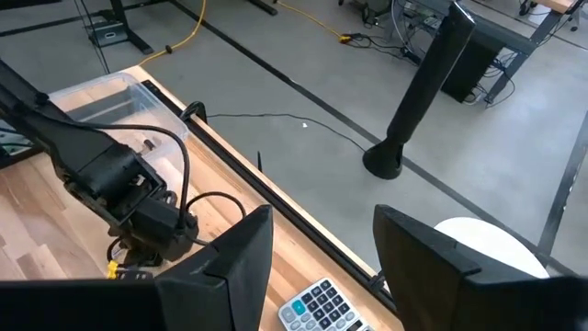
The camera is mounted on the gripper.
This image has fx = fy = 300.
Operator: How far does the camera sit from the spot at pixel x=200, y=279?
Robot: 0.06 m
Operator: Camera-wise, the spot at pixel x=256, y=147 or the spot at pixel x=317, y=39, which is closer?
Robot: the spot at pixel x=256, y=147
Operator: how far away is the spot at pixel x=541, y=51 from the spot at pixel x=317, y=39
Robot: 2.82 m
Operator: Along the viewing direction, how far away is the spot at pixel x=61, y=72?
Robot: 2.11 m
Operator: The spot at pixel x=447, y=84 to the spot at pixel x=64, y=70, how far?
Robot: 3.09 m
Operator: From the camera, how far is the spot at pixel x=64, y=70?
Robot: 2.13 m
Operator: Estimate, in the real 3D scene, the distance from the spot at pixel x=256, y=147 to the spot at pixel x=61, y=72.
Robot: 1.54 m
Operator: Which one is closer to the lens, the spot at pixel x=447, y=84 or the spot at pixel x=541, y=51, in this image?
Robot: the spot at pixel x=447, y=84
